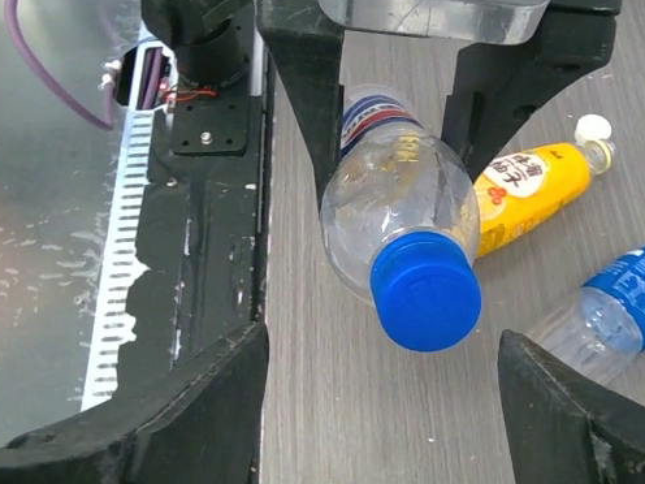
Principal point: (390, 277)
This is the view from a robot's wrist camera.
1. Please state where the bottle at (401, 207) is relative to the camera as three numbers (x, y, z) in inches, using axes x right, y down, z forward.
(0.1, -0.9, 7.0)
